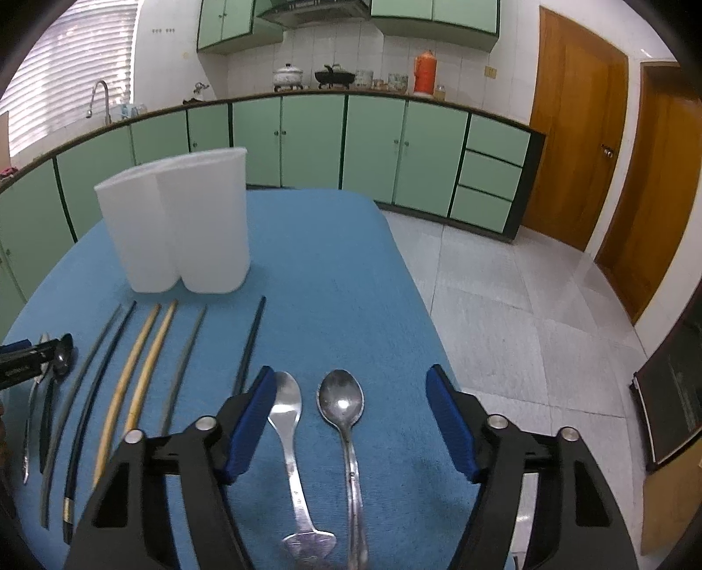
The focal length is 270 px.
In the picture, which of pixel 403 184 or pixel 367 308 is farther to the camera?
pixel 403 184

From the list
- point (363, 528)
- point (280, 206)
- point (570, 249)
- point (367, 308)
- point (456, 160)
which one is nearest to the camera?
point (363, 528)

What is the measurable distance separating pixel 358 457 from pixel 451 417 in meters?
0.077

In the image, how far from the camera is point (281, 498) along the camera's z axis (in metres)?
0.111

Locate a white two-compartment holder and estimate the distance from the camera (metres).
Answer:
(184, 224), 0.180 metres

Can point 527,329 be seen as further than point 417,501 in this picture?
Yes

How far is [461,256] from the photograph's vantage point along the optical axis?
1.349 metres

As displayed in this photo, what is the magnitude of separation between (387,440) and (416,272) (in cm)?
110.9

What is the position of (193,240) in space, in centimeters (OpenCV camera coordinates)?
(-13.0, -4.8, 19.1)

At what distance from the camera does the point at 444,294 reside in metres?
1.097

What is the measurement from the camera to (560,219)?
1715 millimetres

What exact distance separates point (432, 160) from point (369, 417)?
159.8 cm

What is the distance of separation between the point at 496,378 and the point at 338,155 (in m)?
1.538

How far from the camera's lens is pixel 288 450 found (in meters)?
0.134

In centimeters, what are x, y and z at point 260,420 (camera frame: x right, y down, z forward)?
(-3.4, 4.5, 9.0)

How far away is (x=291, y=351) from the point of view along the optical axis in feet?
0.622

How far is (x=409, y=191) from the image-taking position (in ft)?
5.158

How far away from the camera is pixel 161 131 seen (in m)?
1.069
